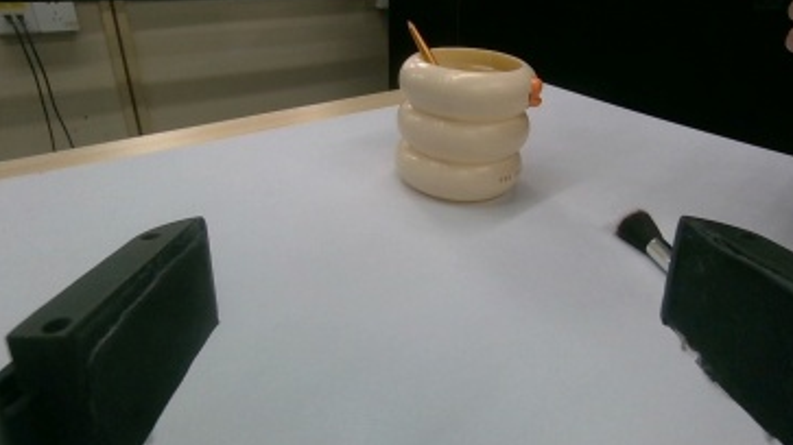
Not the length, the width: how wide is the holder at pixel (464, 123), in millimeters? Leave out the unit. 95
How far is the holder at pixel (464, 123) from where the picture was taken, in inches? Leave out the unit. 13.1
